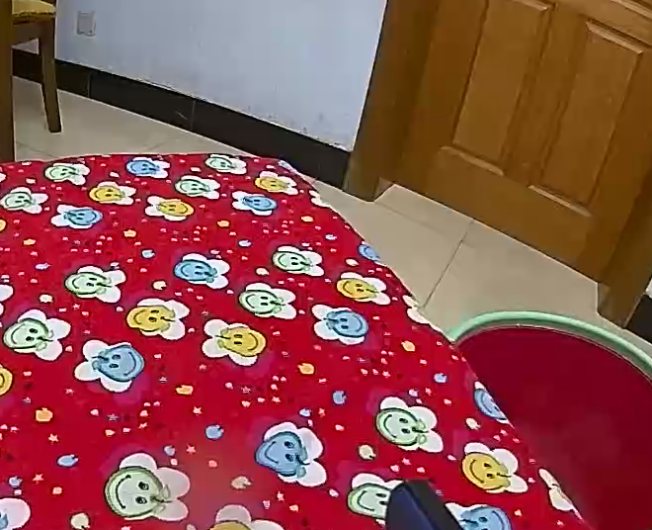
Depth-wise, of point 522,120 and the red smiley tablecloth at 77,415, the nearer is the red smiley tablecloth at 77,415.
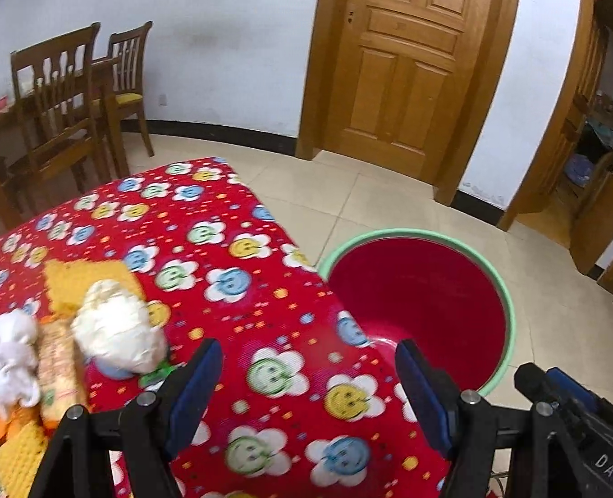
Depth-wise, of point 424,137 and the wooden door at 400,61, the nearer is the wooden door at 400,61.
